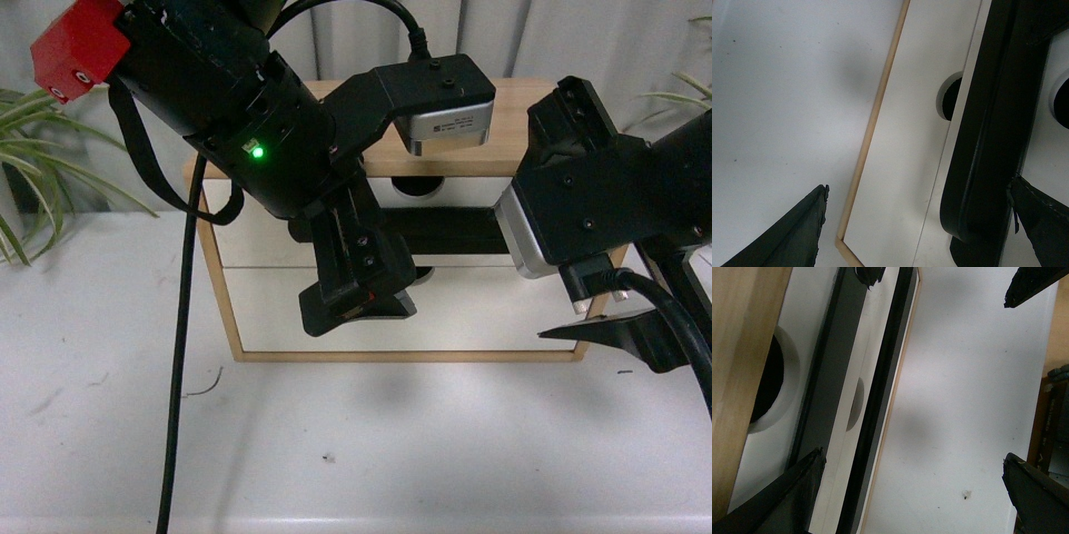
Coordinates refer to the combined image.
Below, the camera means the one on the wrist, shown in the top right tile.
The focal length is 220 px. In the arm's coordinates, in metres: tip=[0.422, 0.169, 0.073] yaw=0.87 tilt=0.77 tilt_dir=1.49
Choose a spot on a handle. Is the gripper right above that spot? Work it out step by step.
Handle: at (986, 139)
Where the gripper would land: (798, 143)
Gap right in the picture ≈ 0.034 m
Gap up in the picture ≈ 0.020 m
Picture right, in the arm's axes = (cos(yaw), sin(yaw)) = (cos(0.87), sin(0.87)) = (0.645, 0.764)
Picture up, in the arm's axes = (-sin(yaw), cos(yaw)) = (-0.764, 0.645)
Move = gap right × picture right + gap up × picture up = 0.034 × (0.645, 0.764) + 0.020 × (-0.764, 0.645) = (0.007, 0.039) m
New position = tip + move = (0.422, 0.169) + (0.007, 0.039) = (0.429, 0.208) m
Distance to move = √(0.007² + 0.039²) = 0.040 m
Lined up (within 0.02 m)? 0.040 ≥ 0.02, so no
